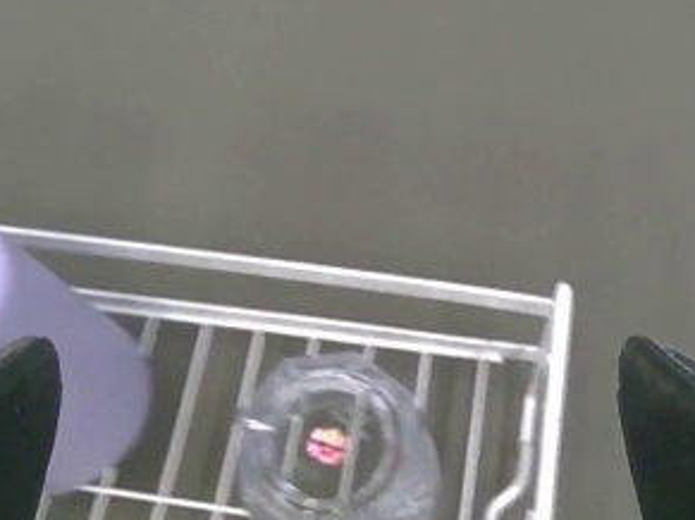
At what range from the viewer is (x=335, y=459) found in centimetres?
32.7

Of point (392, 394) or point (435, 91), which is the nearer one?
point (392, 394)

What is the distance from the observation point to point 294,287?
0.498 m

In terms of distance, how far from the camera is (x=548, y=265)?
19.44 inches

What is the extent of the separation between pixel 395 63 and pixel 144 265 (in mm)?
191

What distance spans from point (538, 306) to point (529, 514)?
0.112 meters

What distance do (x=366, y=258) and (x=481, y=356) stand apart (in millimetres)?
98

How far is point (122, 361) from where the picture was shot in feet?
1.329

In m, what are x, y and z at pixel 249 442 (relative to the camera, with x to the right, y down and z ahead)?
(-0.034, 0.064, 0.333)

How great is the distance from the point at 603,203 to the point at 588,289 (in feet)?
0.173

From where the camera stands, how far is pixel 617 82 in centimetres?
54.3

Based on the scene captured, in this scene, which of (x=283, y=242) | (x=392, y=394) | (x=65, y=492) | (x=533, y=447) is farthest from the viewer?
(x=283, y=242)

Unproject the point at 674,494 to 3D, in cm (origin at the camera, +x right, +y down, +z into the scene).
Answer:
(4.4, 3.1, 12.5)

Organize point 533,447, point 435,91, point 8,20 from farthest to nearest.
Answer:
1. point 8,20
2. point 435,91
3. point 533,447

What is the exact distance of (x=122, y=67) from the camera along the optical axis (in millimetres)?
572

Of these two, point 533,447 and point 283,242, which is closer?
point 533,447

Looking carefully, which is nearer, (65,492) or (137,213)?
(65,492)

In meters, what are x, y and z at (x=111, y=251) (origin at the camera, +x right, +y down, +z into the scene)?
(-0.102, -0.004, 0.404)

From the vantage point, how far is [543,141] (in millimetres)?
528

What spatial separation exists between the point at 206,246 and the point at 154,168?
63 mm

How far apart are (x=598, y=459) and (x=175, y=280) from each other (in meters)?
0.235

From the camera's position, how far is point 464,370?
18.53 inches

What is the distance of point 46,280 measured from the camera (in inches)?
13.68
